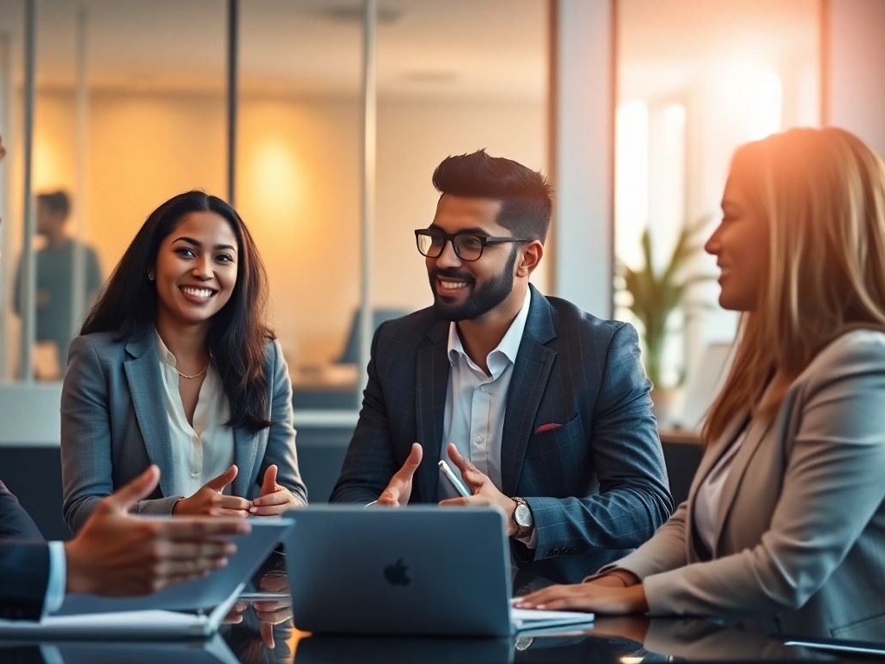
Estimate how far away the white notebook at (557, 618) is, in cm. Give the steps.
Edges: (510, 616), (593, 621)
True size ≈ 12.3 cm
Apparent size = √((593 − 510)² + (621 − 616)²) = 83 px
Focal length ≈ 1200 px
Depth = focal length × true size / apparent size = 1200 × 12.3 / 83 = 177.8 cm
